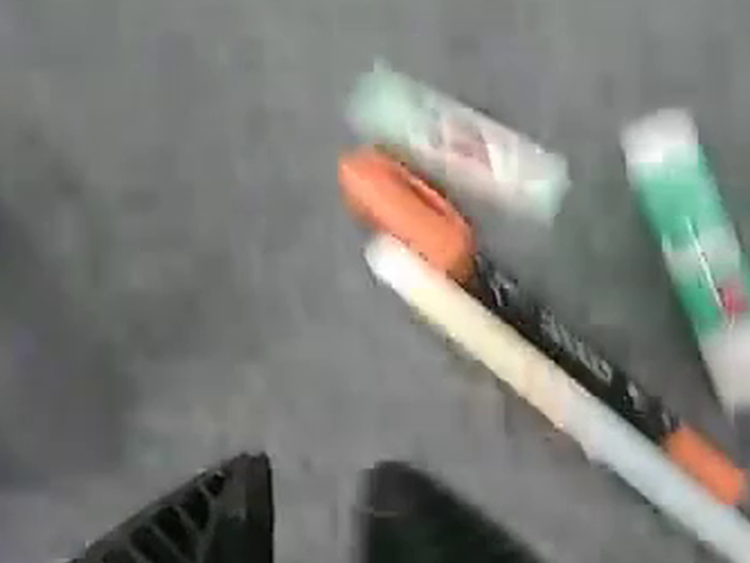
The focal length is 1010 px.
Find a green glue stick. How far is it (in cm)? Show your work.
Position in the image: (670, 176)
Edges: (671, 276), (739, 248)
Size in the image = sqrt((739 - 671)**2 + (276 - 248)**2) = 74 px
Actual size ~ 1.9 cm
Distance = focal length * actual size / size in the image = 1010 * 1.9 / 74 = 25.9 cm
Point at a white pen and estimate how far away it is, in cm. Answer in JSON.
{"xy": [615, 447], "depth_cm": 26.9}
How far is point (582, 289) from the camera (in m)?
0.281
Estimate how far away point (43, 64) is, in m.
0.276
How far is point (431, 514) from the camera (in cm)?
12.1
